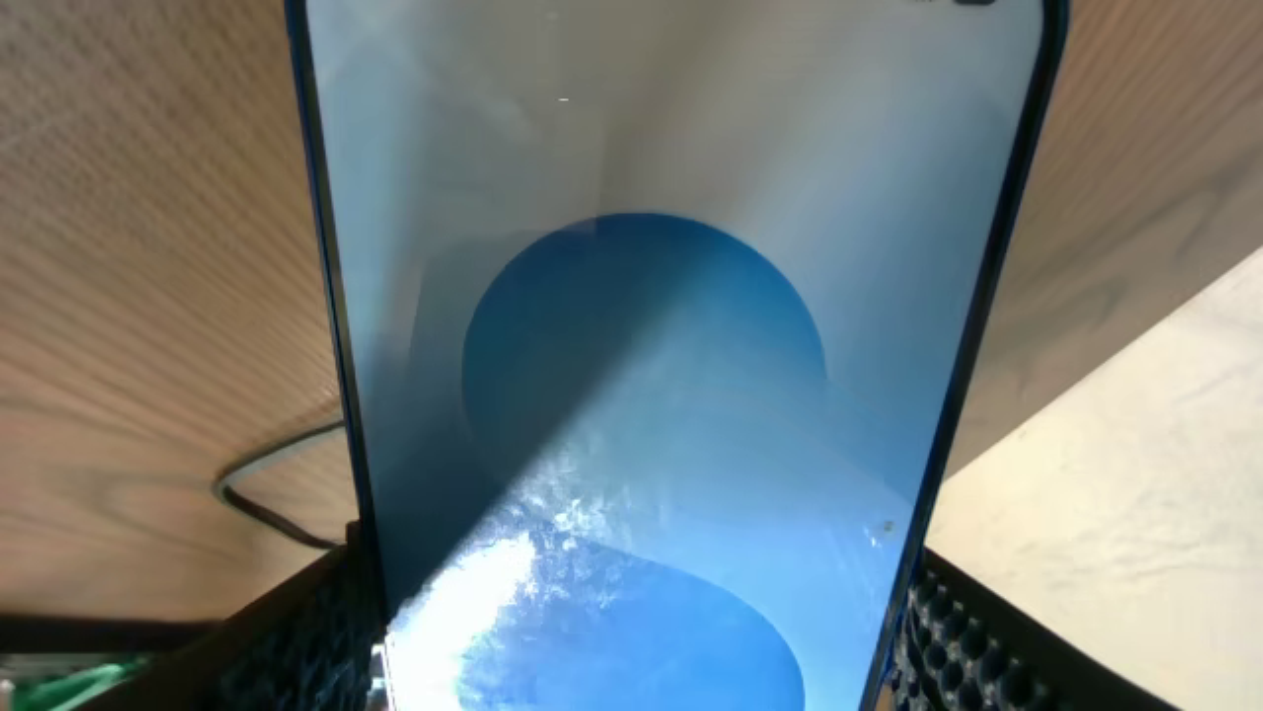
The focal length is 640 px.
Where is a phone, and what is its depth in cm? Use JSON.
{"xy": [664, 198], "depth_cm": 6.8}
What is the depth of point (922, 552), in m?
0.084
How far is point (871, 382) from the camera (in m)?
0.075
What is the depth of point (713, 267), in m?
0.070
